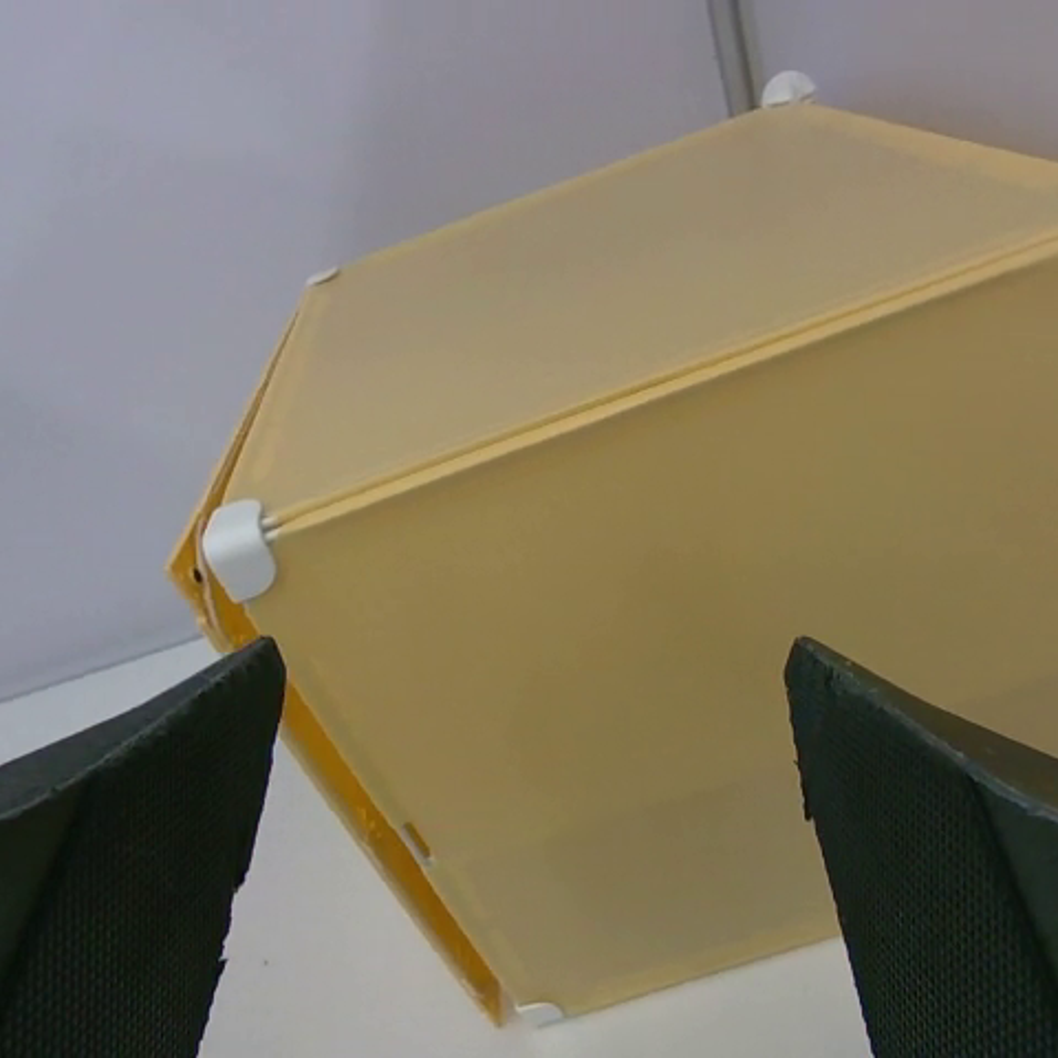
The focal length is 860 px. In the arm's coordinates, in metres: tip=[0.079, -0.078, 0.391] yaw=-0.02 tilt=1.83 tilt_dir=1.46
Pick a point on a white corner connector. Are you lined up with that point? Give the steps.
White corner connector: at (236, 549)
Where the gripper would land, going straight down: (587, 778)
Offset right in the picture ~ -0.121 m
Offset up in the picture ~ 0.134 m
Picture right, in the arm's axes = (cos(yaw), sin(yaw)) = (cos(-0.02), sin(-0.02)) = (1.000, -0.020)
Picture up, in the arm's axes = (-sin(yaw), cos(yaw)) = (0.020, 1.000)
Move = offset right * picture right + offset up * picture up = -0.121 * (1.000, -0.020) + 0.134 * (0.020, 1.000) = (-0.118, 0.136) m
Target = tip + move = (0.079, -0.078) + (-0.118, 0.136) = (-0.039, 0.058) m
Length of the move = sqrt((-0.118)**2 + 0.136**2) = 0.180 m
Lined up (within 0.02 m)? 0.180 >= 0.02, so no
